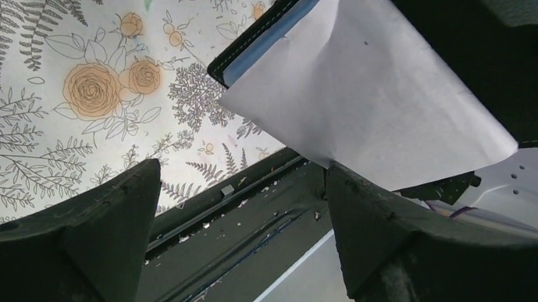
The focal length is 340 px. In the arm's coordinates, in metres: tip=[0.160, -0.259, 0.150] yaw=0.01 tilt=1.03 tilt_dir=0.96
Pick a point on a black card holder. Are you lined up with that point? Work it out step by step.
Black card holder: at (497, 55)
Spot straight below the gripper: (110, 136)
Error right in the image ≈ 0.016 m
Error up in the image ≈ 0.044 m
Image right, in the arm's axes = (cos(yaw), sin(yaw)) = (cos(0.01), sin(0.01)) = (1.000, 0.010)
Image up, in the arm's axes = (-sin(yaw), cos(yaw)) = (-0.010, 1.000)
Move = error right × image right + error up × image up = 0.016 × (1.000, 0.010) + 0.044 × (-0.010, 1.000) = (0.016, 0.044) m
New position = tip + move = (0.160, -0.259) + (0.016, 0.044) = (0.176, -0.215) m
Distance to move = √(0.016² + 0.044²) = 0.047 m
Lined up (within 0.02 m)? 0.047 ≥ 0.02, so no
